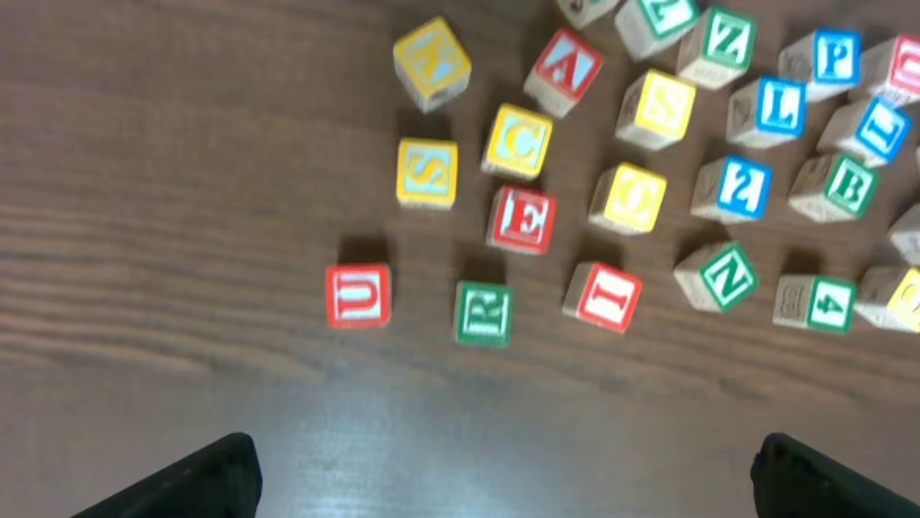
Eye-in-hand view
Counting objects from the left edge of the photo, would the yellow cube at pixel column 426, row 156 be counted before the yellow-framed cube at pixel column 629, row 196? yes
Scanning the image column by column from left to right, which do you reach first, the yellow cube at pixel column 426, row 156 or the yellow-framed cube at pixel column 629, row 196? the yellow cube
